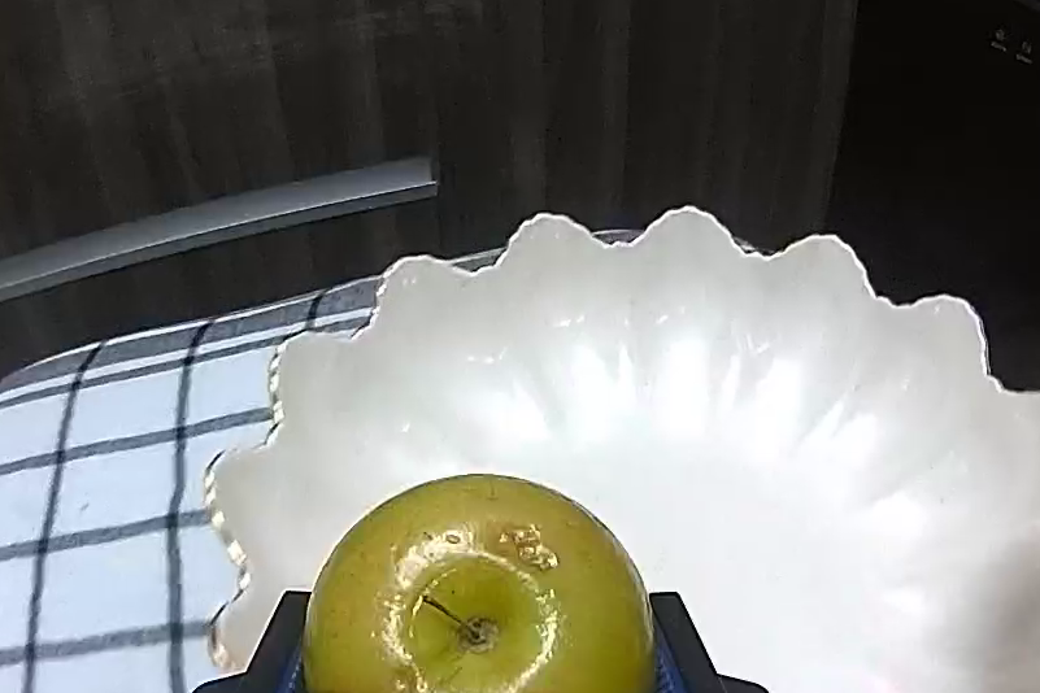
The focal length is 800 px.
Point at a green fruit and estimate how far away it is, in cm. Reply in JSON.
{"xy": [477, 646], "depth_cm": 8.8}
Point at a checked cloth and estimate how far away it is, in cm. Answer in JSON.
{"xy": [1, 605], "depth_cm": 27.1}
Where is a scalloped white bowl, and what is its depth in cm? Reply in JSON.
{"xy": [801, 453], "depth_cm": 30.2}
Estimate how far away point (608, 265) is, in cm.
33.0
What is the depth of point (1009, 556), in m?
0.220
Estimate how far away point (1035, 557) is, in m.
0.208
